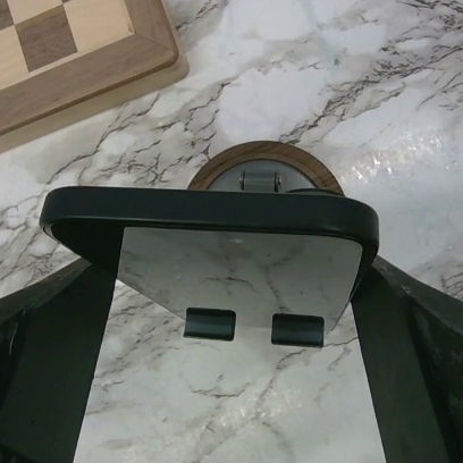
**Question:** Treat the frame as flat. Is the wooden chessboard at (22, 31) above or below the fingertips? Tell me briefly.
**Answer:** In the frame, the wooden chessboard at (22, 31) is above the fingertips.

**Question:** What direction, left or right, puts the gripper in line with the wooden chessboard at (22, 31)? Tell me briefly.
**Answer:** Left, as far as I can tell.

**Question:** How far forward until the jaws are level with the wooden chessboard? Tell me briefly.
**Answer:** Close to 15.3 cm.

